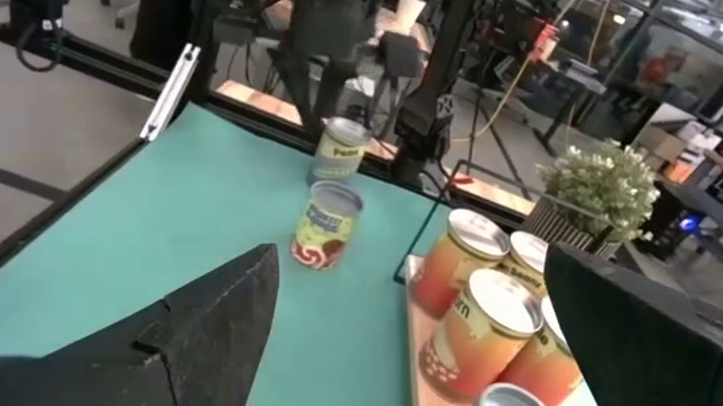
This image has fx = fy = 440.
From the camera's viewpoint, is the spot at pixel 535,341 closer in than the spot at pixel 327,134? Yep
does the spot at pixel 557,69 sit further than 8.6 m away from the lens Nope
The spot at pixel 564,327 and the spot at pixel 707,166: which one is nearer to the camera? The spot at pixel 564,327
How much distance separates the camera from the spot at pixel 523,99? ~4.342 m
